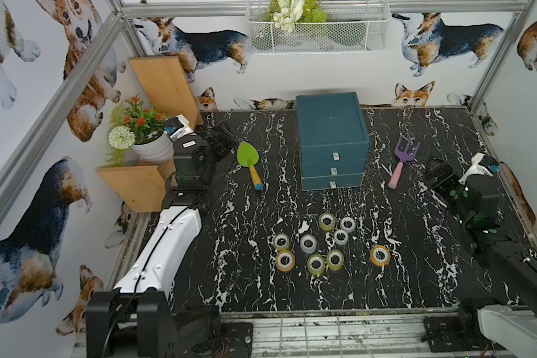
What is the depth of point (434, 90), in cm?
123.2
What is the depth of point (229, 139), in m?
0.778
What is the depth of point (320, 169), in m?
0.926
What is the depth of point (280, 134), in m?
1.168
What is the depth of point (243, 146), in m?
1.117
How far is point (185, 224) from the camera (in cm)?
54.9
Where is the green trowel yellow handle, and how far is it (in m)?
(247, 155), 1.103 m
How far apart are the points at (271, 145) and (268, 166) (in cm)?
9.6
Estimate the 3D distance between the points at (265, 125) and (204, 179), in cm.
56.5
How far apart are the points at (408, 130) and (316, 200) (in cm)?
44.4
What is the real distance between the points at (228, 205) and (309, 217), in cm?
25.2
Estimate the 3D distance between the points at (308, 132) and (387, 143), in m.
0.388
